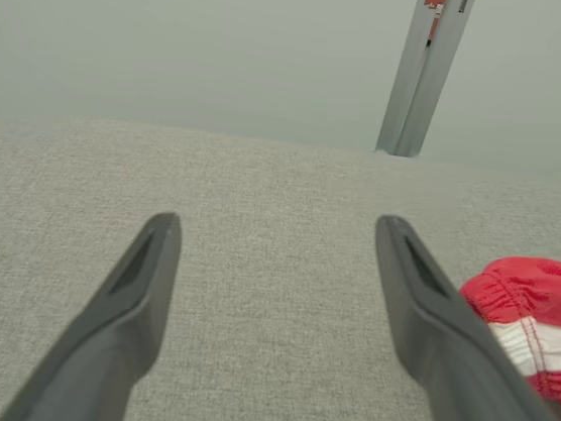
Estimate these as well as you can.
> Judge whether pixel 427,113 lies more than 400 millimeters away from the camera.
yes
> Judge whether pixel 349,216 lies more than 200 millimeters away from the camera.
yes
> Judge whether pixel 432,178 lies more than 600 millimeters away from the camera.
no
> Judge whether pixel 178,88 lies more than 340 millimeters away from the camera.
yes
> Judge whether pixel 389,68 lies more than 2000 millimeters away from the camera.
no
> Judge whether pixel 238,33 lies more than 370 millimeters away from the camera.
yes
